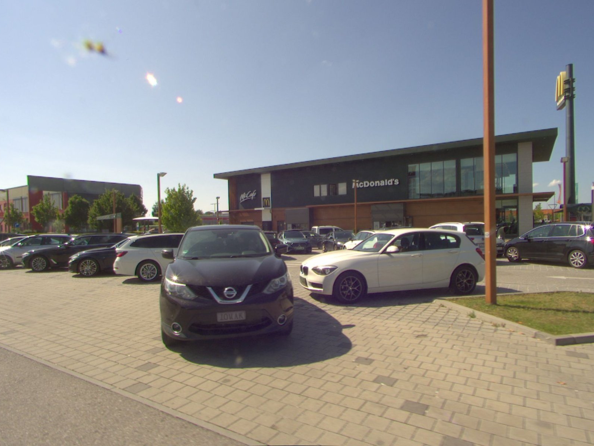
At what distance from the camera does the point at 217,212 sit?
166 feet

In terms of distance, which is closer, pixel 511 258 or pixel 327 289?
pixel 327 289

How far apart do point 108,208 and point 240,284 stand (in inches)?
1710

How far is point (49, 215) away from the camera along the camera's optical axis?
6509 centimetres

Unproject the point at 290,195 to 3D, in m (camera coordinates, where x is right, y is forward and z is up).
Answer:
(-0.87, 48.43, 3.48)

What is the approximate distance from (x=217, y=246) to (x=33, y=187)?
79.5 meters

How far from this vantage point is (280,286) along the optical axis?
4801 mm

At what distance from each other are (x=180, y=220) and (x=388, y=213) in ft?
73.5

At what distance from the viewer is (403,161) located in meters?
40.3

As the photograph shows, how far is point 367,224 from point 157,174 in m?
24.1

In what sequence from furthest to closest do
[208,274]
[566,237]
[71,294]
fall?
[566,237]
[71,294]
[208,274]

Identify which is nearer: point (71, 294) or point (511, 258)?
point (71, 294)

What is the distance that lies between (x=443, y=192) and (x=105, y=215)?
34.3 m

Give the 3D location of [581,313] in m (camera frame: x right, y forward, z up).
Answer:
(4.68, 6.02, -1.42)

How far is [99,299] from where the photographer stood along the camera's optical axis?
27.4 ft

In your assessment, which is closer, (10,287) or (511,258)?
(10,287)

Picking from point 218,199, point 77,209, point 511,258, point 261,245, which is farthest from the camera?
point 77,209

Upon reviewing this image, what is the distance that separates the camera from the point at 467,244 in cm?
823

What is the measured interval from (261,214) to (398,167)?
1983cm

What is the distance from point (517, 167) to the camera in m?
34.7

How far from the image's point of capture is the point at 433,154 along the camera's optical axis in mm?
38628

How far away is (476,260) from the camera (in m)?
8.08

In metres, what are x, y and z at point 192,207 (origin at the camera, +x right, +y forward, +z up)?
(-8.31, 29.01, 1.19)
